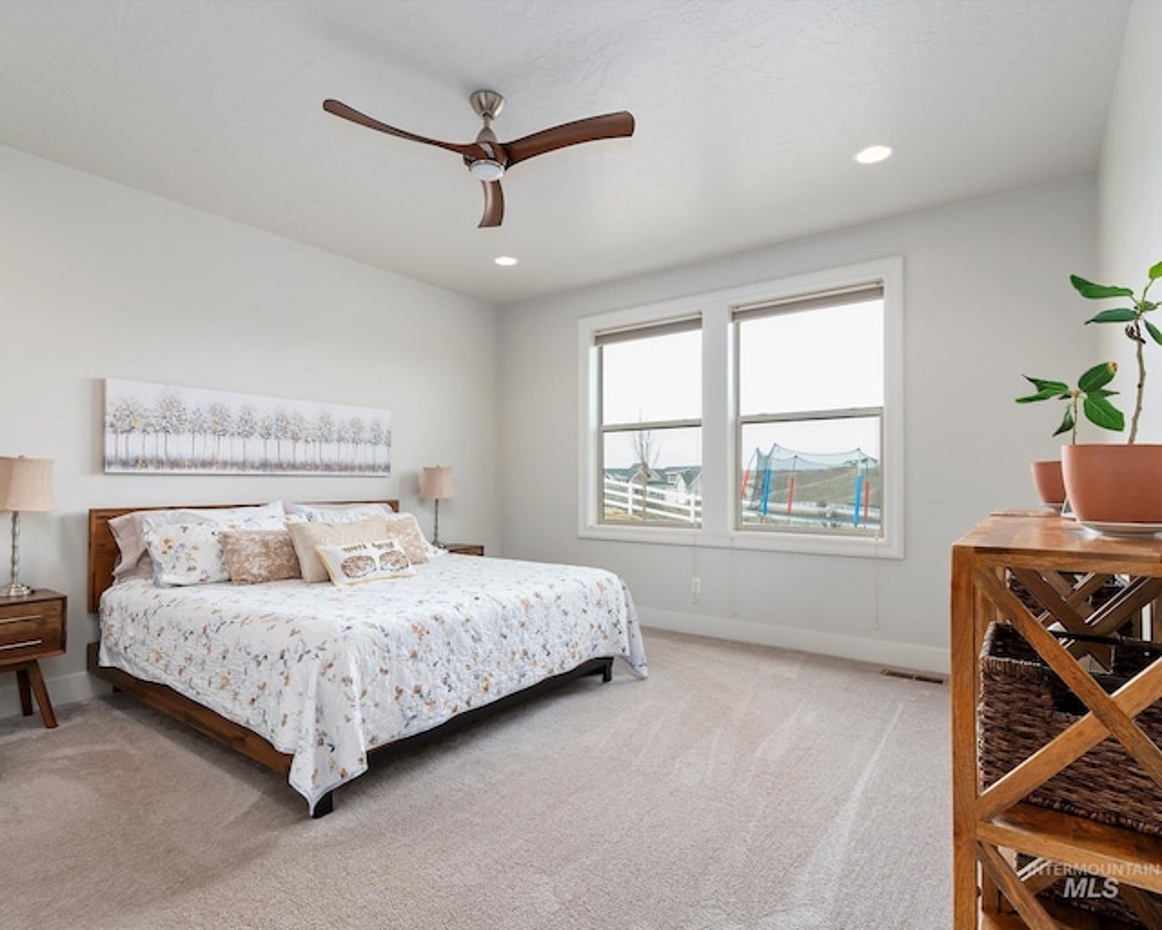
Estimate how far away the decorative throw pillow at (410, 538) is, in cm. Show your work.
Edges: (395, 513), (419, 564)
Real size ≈ 34.8 cm
Size in pixels = √((419 - 395)² + (564 - 513)²) = 56 px
Focal length ≈ 640 px
Distance from the camera = focal length × real size / size in pixels = 640 × 34.8 / 56 = 397.7 cm
